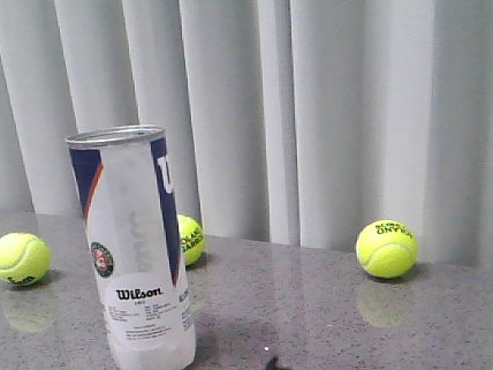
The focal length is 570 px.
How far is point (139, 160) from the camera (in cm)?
41.1
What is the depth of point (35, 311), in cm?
64.3
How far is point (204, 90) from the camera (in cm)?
76.4
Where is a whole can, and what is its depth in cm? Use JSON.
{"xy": [120, 163], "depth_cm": 40.5}
